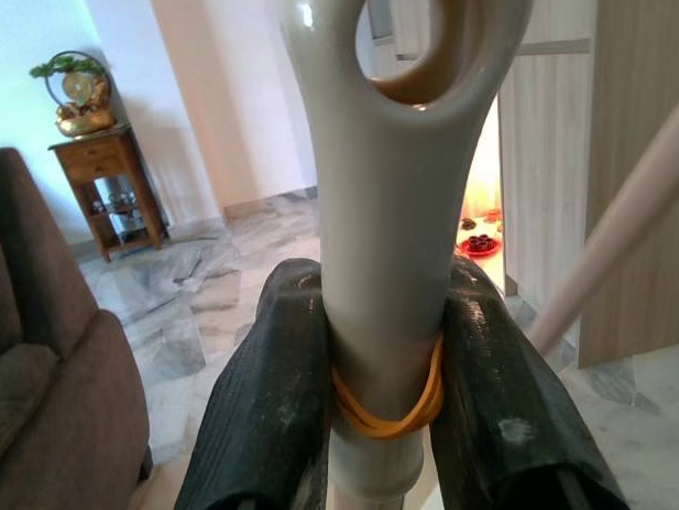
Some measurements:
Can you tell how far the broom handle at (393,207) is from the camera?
6.0cm
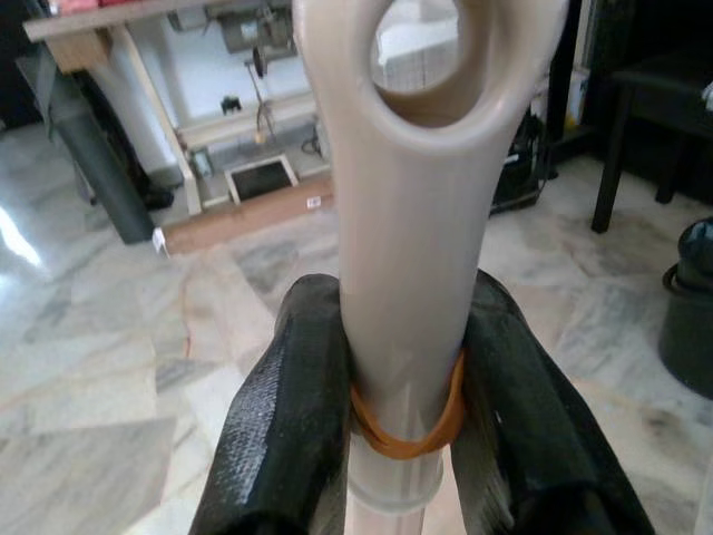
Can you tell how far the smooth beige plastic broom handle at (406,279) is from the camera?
6.1cm
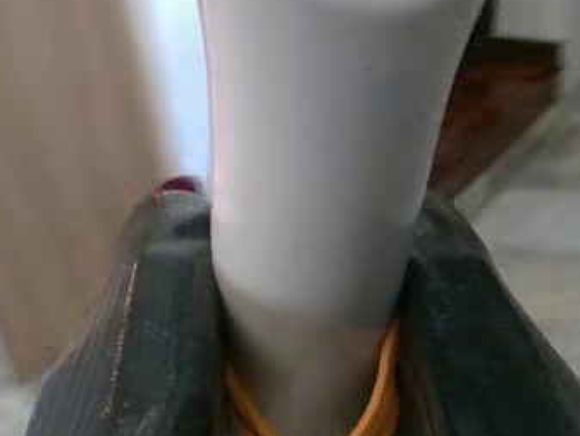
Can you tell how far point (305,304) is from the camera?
6.9cm
